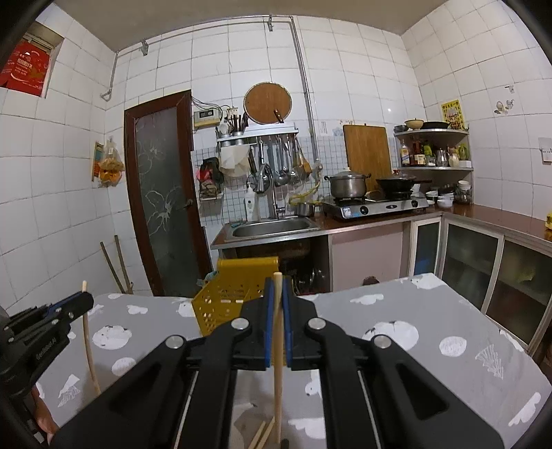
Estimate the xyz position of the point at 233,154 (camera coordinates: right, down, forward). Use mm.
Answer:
(-294, -488, 1356)

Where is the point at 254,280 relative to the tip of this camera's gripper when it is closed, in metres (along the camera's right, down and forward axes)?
(-0.039, 0.054, 0.222)

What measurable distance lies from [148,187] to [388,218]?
177.3 cm

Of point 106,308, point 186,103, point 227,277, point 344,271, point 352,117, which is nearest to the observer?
point 227,277

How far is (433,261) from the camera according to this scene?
4.096 feet

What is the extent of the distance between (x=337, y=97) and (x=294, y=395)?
1891 mm

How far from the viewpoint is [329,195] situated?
5.308 ft

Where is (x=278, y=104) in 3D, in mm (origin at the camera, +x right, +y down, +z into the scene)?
(14, -939, 1451)

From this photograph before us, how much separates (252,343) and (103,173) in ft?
6.294

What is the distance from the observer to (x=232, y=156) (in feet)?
4.443

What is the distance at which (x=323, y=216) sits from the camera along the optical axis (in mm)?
1454

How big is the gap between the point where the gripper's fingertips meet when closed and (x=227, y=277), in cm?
24.7

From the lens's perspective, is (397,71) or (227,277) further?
(397,71)

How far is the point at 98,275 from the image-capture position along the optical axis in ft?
3.898

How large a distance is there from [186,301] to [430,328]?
1.881 feet

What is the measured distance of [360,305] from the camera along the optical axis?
1.362ft

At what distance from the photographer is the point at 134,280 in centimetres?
161.5

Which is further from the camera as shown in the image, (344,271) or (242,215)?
(242,215)

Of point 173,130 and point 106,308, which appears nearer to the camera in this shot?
point 106,308

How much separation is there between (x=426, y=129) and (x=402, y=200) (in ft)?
2.522

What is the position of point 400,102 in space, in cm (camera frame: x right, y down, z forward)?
(120.5, -121.4, 155.2)

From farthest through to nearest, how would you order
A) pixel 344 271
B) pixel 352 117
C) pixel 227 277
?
pixel 352 117 → pixel 344 271 → pixel 227 277

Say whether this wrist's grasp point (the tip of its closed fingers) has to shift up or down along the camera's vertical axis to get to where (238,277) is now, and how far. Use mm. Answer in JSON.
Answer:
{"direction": "down", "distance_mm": 50}

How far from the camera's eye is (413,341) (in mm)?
278

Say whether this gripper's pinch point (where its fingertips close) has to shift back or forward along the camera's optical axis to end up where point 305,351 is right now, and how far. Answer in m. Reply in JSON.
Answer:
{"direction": "back", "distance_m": 0.063}

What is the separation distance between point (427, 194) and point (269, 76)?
67.31 inches

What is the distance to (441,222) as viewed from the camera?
1.177 meters
